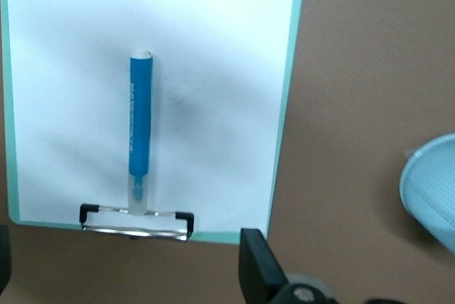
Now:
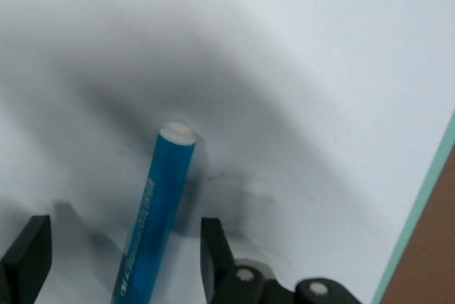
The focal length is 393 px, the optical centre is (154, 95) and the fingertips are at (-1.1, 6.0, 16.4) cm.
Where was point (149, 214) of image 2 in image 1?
[134, 102]
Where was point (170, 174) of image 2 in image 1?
[140, 77]
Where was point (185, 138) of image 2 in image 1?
[145, 55]
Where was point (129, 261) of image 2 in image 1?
[131, 133]
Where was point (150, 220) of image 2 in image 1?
[136, 105]
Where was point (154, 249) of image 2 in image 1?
[142, 122]
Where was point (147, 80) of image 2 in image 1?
[118, 30]
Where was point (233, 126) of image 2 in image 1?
[170, 45]
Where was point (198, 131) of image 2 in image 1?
[153, 52]
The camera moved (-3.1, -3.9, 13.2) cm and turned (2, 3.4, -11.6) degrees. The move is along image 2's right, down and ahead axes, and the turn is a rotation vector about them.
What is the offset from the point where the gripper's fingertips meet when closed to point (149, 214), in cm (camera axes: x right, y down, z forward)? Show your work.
In image 1: (134, 102)
Lens distortion: small
Corrected for the turn = (134, 102) rotated by (-2, -3.4, 11.6) degrees = (108, 109)
Parallax in y = 109 - 214 = -105 px
Pixels from centre = 109 - 95 = 14 px
Depth = (focal length · move down - pixels from centre · move ahead) / parallax = (393 · (-3.9) - 14 · 13.2) / (-105) = (-1532.7 - 184.8) / (-105) = -1717.5 / (-105) = 16.4 cm
Right of the camera = (x - centre x) · depth / focal length = (149 - 154) · 16.4 / 393 = -0.2 cm
Down from the camera = (y - centre y) · depth / focal length = (214 - 95) · 16.4 / 393 = 5.0 cm
From the fingertips = (right, down, depth) - fingertips = (-0.2, 5.0, 16.4) - (-1.1, 6.0, 16.4) = (0.9, -1.0, 0.0) cm
Between the fingers? yes
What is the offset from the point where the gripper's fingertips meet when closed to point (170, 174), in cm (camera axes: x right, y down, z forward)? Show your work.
In image 1: (140, 77)
Lens distortion: small
Corrected for the turn = (140, 77) rotated by (-2, -3.4, 11.6) degrees = (119, 86)
Parallax in y = 86 - 174 = -88 px
Pixels from centre = 86 - 95 = -9 px
Depth = (focal length · move down - pixels from centre · move ahead) / parallax = (393 · (-3.9) - (-9) · 13.2) / (-88) = (-1532.7 - (-118.8)) / (-88) = -1413.9 / (-88) = 16.1 cm
Right of the camera = (x - centre x) · depth / focal length = (170 - 154) · 16.1 / 393 = 0.7 cm
Down from the camera = (y - centre y) · depth / focal length = (174 - 95) · 16.1 / 393 = 3.2 cm
From the fingertips = (right, down, depth) - fingertips = (0.7, 3.2, 16.1) - (-1.1, 6.0, 16.4) = (1.8, -2.8, -0.3) cm
Between the fingers? no
